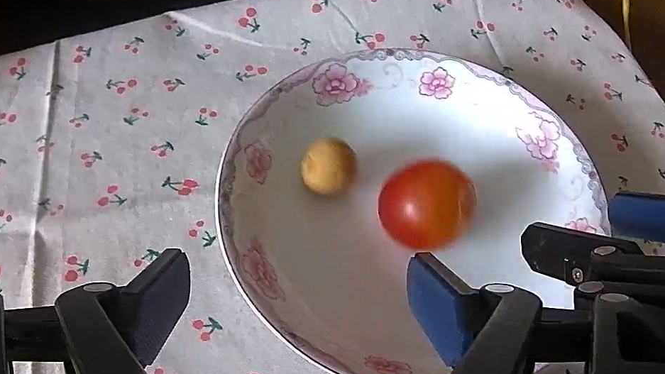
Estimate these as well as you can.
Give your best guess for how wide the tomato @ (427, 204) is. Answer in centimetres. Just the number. 4.1
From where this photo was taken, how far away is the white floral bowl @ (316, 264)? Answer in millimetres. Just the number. 230
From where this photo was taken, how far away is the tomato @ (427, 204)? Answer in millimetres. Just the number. 218
